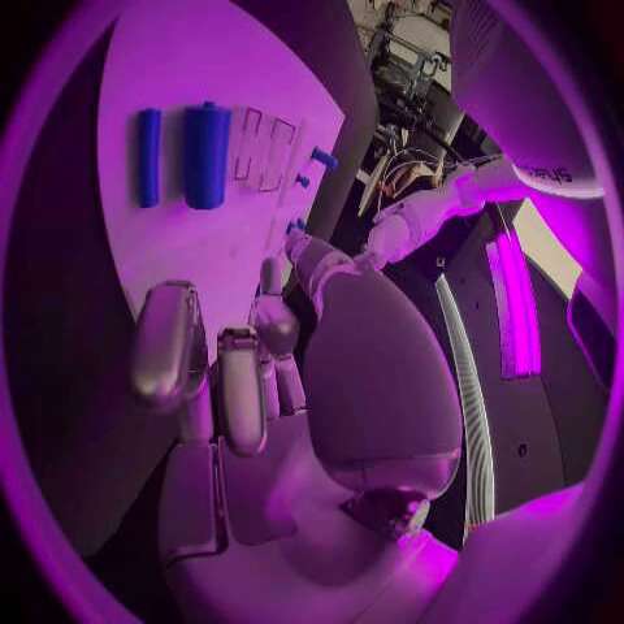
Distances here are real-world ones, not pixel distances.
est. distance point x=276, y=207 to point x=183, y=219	15 centimeters
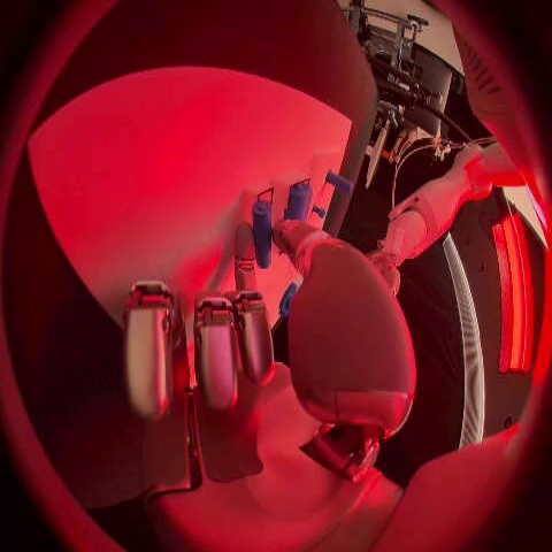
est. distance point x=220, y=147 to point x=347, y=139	31 centimeters
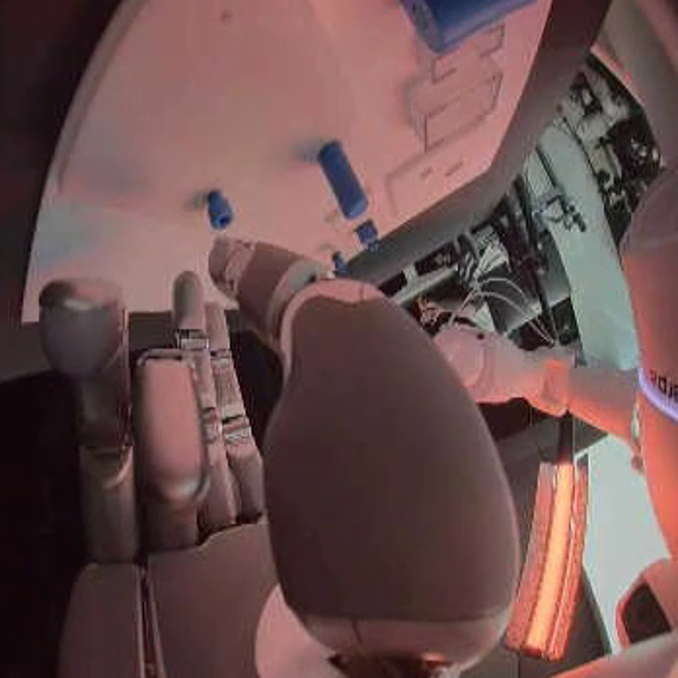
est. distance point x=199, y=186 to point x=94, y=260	7 centimeters
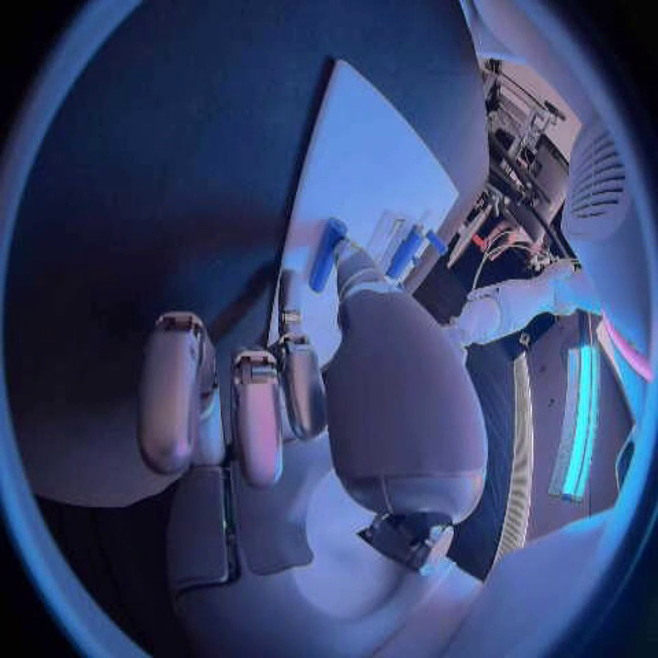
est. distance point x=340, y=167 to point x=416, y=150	9 centimeters
